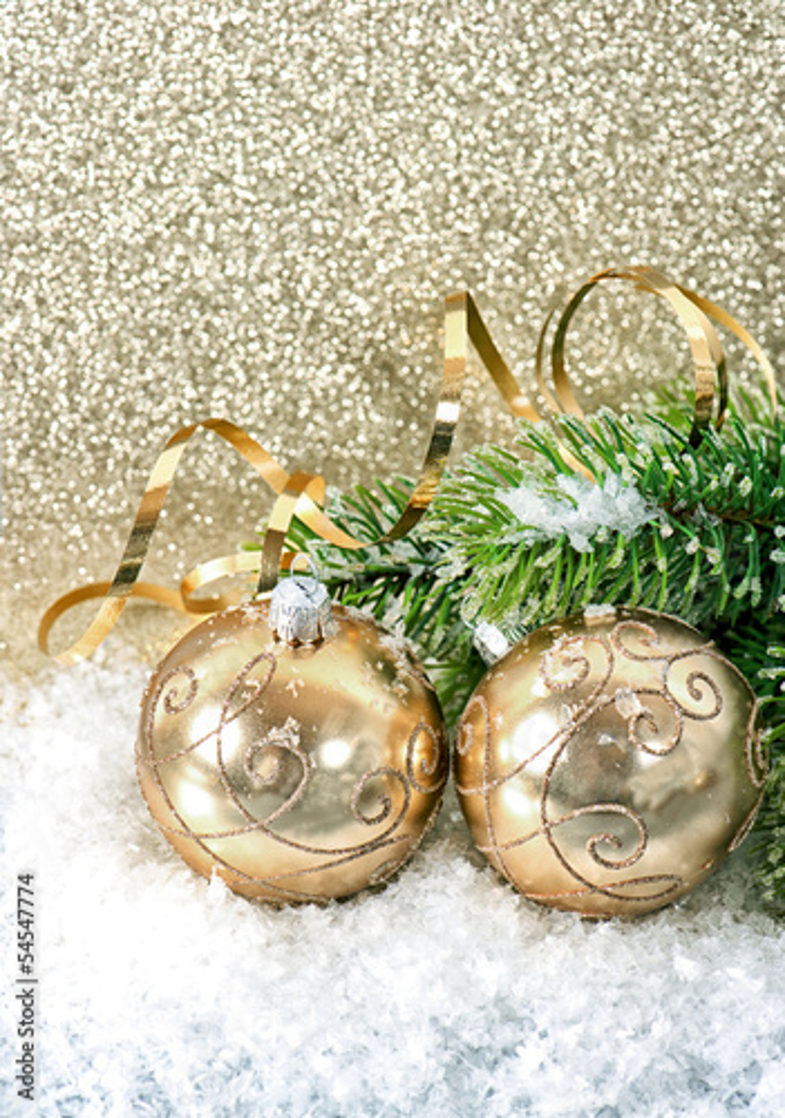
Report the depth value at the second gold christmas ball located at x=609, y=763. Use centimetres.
31.8 centimetres.
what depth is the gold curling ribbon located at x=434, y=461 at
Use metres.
0.343 metres.
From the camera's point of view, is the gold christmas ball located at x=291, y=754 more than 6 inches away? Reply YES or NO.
YES.
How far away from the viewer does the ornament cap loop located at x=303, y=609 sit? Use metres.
0.326 metres.
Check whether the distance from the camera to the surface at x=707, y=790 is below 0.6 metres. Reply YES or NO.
YES.
